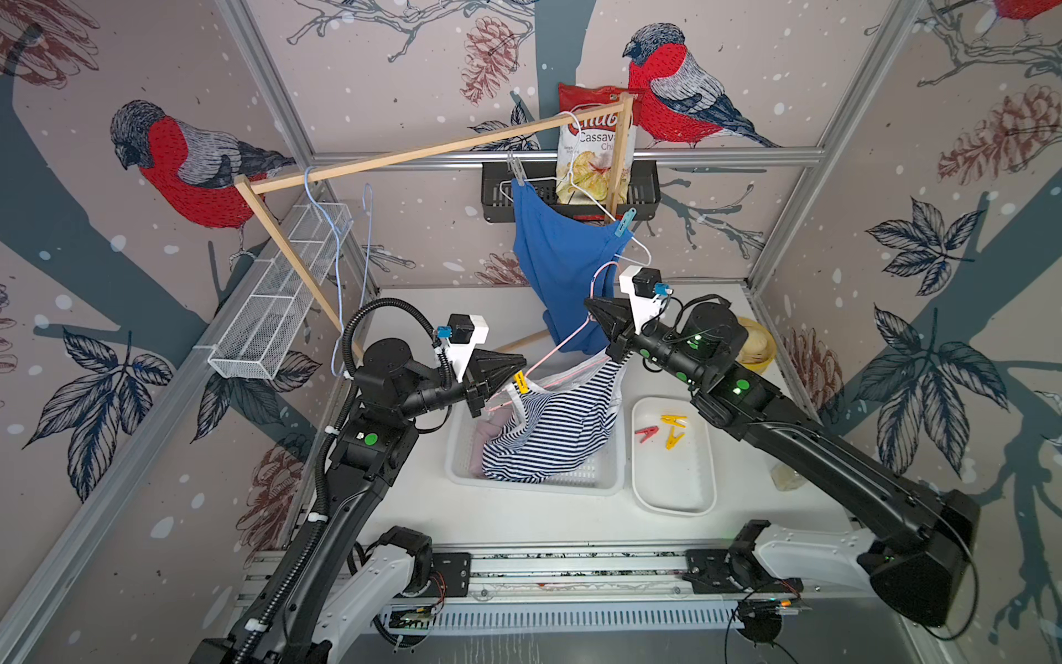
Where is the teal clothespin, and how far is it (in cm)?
(624, 225), 71.7 cm
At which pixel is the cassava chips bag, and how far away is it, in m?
(587, 150), 0.870 m
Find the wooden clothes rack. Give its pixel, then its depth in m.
(248, 186), 0.531 m
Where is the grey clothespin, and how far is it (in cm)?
(515, 164), 79.6 cm
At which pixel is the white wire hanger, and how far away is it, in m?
(569, 177), 0.914 m
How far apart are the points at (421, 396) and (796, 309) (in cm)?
102.9
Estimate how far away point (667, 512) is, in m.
0.768
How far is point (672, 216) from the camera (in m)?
1.131
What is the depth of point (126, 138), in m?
0.557
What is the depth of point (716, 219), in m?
1.152
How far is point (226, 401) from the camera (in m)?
0.723
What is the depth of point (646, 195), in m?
0.953
